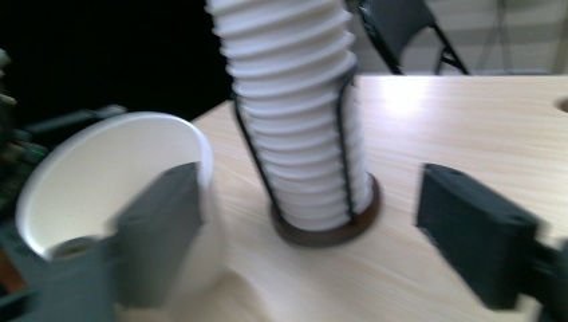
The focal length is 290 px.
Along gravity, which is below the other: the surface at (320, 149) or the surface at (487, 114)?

The surface at (487, 114)

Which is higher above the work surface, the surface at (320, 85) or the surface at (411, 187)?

The surface at (320, 85)

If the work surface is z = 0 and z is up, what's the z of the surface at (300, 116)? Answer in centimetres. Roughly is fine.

11 centimeters

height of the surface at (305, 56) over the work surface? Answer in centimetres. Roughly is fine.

15 centimeters

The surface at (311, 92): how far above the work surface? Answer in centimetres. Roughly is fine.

13 centimeters

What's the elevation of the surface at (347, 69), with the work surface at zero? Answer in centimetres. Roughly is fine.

13 centimeters

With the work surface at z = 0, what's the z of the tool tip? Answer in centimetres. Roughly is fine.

13 centimeters

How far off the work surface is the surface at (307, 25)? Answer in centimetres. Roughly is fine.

17 centimeters

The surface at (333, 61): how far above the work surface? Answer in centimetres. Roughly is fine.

14 centimeters

